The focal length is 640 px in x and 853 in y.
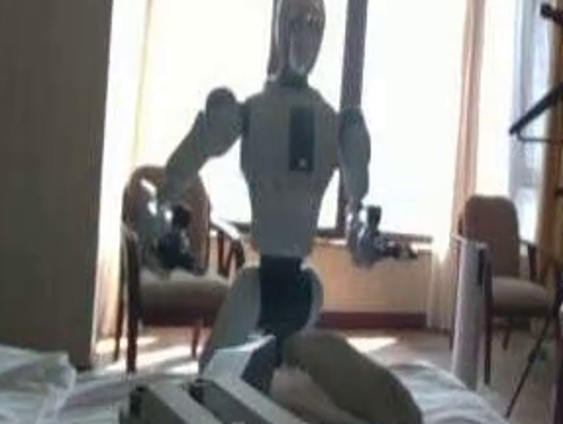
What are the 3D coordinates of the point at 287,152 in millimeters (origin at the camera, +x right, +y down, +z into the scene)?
(24, -134, 1883)

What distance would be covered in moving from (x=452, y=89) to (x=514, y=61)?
605mm

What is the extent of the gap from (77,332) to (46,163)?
2.079 feet

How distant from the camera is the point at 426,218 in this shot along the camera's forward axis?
4.994 metres

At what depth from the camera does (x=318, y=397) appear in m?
1.369

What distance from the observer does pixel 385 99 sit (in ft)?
16.180

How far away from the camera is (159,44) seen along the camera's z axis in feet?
14.060

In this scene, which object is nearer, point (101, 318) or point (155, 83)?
point (101, 318)

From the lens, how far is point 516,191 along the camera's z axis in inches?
193.90

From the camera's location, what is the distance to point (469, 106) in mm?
4777

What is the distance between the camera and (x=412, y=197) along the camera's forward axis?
5.003m

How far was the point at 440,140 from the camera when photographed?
4956mm

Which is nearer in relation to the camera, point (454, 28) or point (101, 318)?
point (101, 318)

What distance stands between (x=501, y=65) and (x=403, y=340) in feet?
6.082

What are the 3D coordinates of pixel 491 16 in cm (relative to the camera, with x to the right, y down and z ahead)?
(169.7, -118.7, 489.0)

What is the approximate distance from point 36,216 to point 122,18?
3.954 feet

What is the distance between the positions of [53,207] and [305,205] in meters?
1.791

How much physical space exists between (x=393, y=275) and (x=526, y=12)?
1.984 meters

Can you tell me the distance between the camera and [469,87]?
4.772 metres

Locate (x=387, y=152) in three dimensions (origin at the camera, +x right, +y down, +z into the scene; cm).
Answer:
(84.6, -35.8, 496.6)
